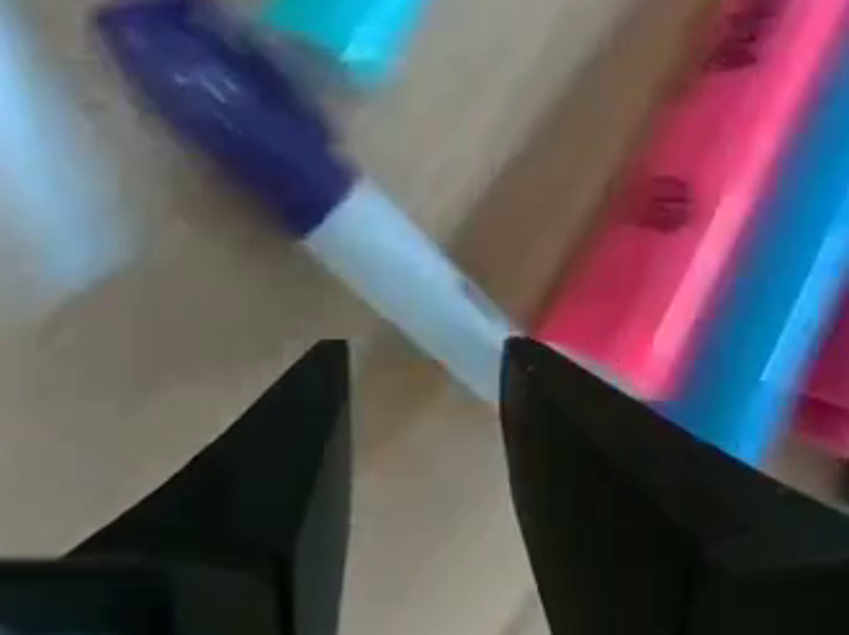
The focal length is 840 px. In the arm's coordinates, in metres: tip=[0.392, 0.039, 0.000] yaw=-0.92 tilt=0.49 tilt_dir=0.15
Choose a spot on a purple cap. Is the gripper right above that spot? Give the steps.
Purple cap: at (312, 206)
Going straight down, the gripper lands at: (417, 382)
Gap right in the image: about -0.018 m
Gap up in the image: about 0.023 m
Image right, in the arm's axes = (cos(yaw), sin(yaw)) = (cos(-0.92), sin(-0.92)) = (0.606, -0.796)
Image up, in the arm's axes = (-sin(yaw), cos(yaw)) = (0.796, 0.606)
Move = gap right * image right + gap up * image up = -0.018 * (0.606, -0.796) + 0.023 * (0.796, 0.606) = (0.007, 0.028) m
Goal = tip + move = (0.392, 0.039) + (0.007, 0.028) = (0.399, 0.067) m
Length of the move = sqrt(0.007^2 + 0.028^2) = 0.029 m
Lined up (within 0.02 m)? 0.029 >= 0.02, so no
